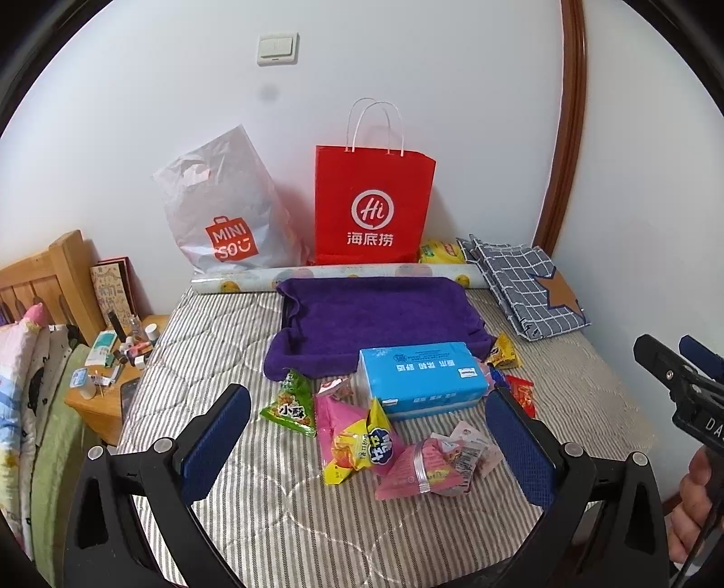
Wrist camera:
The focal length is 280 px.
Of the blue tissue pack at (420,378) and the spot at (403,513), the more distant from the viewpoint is the blue tissue pack at (420,378).
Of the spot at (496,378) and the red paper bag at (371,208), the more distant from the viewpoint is the red paper bag at (371,208).
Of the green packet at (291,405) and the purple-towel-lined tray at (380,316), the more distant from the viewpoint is the purple-towel-lined tray.
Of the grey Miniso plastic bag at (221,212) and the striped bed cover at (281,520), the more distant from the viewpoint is the grey Miniso plastic bag.
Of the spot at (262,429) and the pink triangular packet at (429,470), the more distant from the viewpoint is the spot at (262,429).
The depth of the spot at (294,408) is 30.4 cm.
